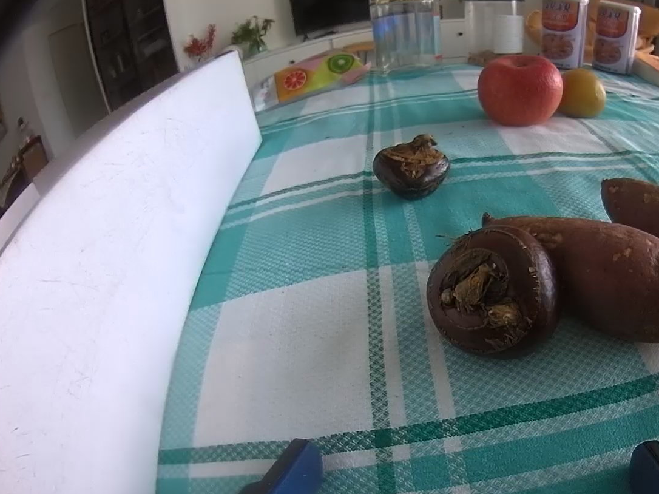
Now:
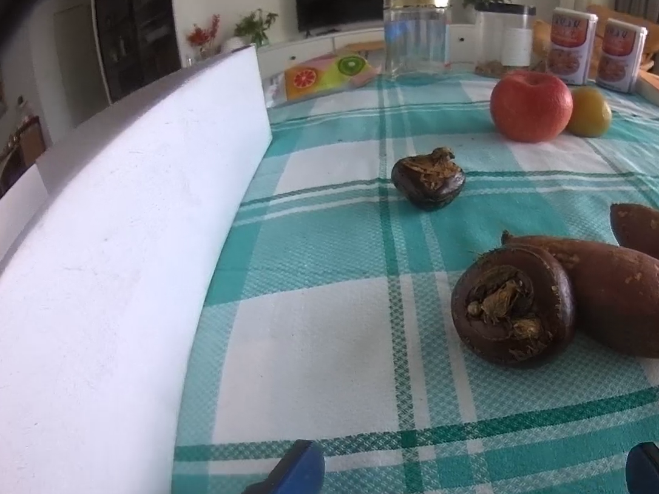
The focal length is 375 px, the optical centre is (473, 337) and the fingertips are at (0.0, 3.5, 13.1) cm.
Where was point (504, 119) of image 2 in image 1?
[492, 104]
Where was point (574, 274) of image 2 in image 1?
[557, 254]
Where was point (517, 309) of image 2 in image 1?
[491, 295]
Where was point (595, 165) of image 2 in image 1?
[590, 146]
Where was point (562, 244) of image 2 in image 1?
[545, 223]
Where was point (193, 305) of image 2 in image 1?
[178, 310]
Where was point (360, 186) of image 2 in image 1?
[345, 181]
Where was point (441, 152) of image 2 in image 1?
[422, 139]
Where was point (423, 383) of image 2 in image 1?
[399, 379]
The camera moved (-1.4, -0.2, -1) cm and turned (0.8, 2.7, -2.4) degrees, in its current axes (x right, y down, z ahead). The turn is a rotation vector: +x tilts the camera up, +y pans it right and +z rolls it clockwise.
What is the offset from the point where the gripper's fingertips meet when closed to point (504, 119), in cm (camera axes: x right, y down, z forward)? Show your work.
Match in image 1: (492, 104)
Lens distortion: significant, but it mostly cancels in the depth
With the camera's turn undone = (492, 104) rotated by (-0.8, -2.7, 2.4) degrees = (484, 112)
Disparity in x = 484 - 504 = -20 px
Pixels from centre = 484 - 473 = 11 px
Depth = (focal length * move right - pixels from centre * move ahead) / disparity = (375 * (-1.4) - 11 * (-1)) / (-20) = (-525 - (-11)) / (-20) = -514 / (-20) = 25.7 cm
Right of the camera ~ 2.4 cm
Down from the camera ~ -17.1 cm
Offset = (right, down, depth) - fingertips = (2.4, -17.1, 25.7) - (0.0, 3.5, 13.1) = (2.4, -20.6, 12.6) cm
If I closed now, would that point be between the fingertips? no
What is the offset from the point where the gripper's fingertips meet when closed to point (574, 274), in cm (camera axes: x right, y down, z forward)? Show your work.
Match in image 1: (557, 254)
Lens distortion: small
With the camera's turn undone = (557, 254) rotated by (-0.8, -2.7, 2.4) degrees = (542, 263)
Disparity in x = 542 - 574 = -32 px
Pixels from centre = 542 - 473 = 69 px
Depth = (focal length * move right - pixels from centre * move ahead) / disparity = (375 * (-1.4) - 69 * (-1)) / (-32) = (-525 - (-69)) / (-32) = -456 / (-32) = 14.2 cm
Right of the camera ~ 4.0 cm
Down from the camera ~ -2.5 cm
Offset = (right, down, depth) - fingertips = (4.0, -2.5, 14.2) - (0.0, 3.5, 13.1) = (4.0, -6.0, 1.1) cm
If I closed now, would that point be between the fingertips? no
